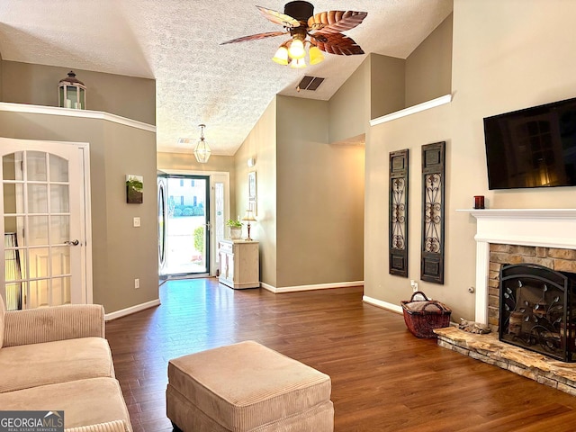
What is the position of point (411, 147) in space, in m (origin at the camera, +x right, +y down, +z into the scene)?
(1.49, -0.83, 5.03)

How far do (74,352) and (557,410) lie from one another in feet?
9.73

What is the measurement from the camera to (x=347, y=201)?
6953mm

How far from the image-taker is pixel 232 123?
23.2 feet

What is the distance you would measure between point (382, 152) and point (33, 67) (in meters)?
4.38

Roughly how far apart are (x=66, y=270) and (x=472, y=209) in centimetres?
429

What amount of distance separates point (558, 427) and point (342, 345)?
1846 mm

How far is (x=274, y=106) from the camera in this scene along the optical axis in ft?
21.1

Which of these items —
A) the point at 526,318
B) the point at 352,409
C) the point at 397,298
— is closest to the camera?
the point at 352,409

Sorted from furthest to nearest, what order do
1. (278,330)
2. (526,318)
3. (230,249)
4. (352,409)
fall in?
1. (230,249)
2. (278,330)
3. (526,318)
4. (352,409)

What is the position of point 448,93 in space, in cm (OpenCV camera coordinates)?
(200, -153, 520)

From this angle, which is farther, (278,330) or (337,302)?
(337,302)

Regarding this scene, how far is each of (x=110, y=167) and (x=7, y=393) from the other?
343 cm

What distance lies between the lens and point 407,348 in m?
3.87

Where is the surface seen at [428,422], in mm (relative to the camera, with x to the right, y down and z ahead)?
(847, 1242, 2510)

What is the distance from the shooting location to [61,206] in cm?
452

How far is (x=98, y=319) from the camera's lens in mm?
2730

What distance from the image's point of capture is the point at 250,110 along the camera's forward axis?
6.75 meters

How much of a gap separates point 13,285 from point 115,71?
282 centimetres

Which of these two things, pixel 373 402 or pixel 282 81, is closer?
pixel 373 402

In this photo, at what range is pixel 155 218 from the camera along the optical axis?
5.61 metres

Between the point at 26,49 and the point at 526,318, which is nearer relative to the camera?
the point at 526,318

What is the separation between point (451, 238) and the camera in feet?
14.6
